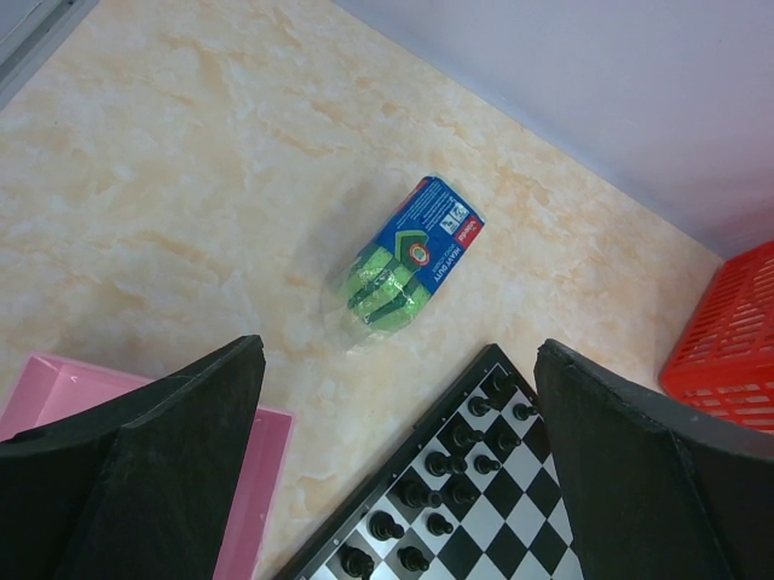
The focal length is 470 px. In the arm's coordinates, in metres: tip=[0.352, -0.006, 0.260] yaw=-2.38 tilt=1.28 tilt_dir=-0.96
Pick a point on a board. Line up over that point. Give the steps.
Board: pixel (503, 514)
Where the gripper would land: (279, 411)
Error right in the image ≈ 0.207 m
Error up in the image ≈ -0.069 m
Image right, in the arm's axes = (cos(yaw), sin(yaw)) = (cos(-2.38), sin(-2.38)) = (-0.724, -0.690)
Image up, in the arm's axes = (-sin(yaw), cos(yaw)) = (0.690, -0.724)
Move = error right × image right + error up × image up = 0.207 × (-0.724, -0.690) + (-0.069) × (0.690, -0.724) = (-0.197, -0.093) m
Target = tip + move = (0.352, -0.006) + (-0.197, -0.093) = (0.155, -0.099) m
Length of the move = √((-0.197)² + (-0.093)²) = 0.218 m
Lined up to begin with (within 0.02 m)? 0.218 ≥ 0.02, so no
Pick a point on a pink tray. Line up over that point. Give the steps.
Pink tray: pixel (57, 387)
Where the gripper would land: (279, 411)
Error right in the image ≈ -0.131 m
Error up in the image ≈ 0.015 m
Image right, in the arm's axes = (cos(yaw), sin(yaw)) = (cos(-2.38), sin(-2.38)) = (-0.724, -0.690)
Image up, in the arm's axes = (-sin(yaw), cos(yaw)) = (0.690, -0.724)
Move = error right × image right + error up × image up = -0.131 × (-0.724, -0.690) + 0.015 × (0.690, -0.724) = (0.105, 0.080) m
Target = tip + move = (0.352, -0.006) + (0.105, 0.080) = (0.457, 0.074) m
Length of the move = √(0.105² + 0.080²) = 0.132 m
Lined up to begin with (within 0.02 m)? 0.132 ≥ 0.02, so no
